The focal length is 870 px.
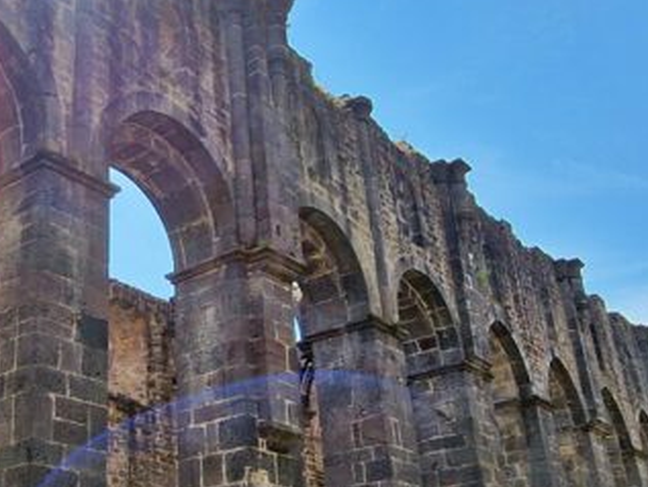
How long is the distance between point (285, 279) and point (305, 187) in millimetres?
2067

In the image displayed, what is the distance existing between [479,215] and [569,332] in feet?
13.2

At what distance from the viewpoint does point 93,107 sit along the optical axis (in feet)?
28.8

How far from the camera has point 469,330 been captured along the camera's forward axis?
1481cm

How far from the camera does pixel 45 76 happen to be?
837 centimetres

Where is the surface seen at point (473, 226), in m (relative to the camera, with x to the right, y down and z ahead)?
(2.57, -0.29, 16.80)

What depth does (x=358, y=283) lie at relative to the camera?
41.6 feet

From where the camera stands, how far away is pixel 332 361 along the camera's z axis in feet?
40.4

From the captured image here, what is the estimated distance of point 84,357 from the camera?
7.40 meters

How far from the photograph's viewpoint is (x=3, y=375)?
7070 mm

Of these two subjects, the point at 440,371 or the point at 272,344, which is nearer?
the point at 272,344

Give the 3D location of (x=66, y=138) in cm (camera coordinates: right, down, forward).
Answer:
(-256, -103, 822)

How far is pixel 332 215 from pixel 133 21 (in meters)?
3.99

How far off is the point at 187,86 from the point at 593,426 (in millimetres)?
11561

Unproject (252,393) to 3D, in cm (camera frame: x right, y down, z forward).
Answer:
(-81, 159, 910)

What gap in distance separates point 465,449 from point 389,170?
469 centimetres

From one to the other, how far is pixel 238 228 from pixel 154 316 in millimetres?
5569

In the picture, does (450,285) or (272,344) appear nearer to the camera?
(272,344)

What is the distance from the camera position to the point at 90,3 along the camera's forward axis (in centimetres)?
939

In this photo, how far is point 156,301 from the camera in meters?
15.4
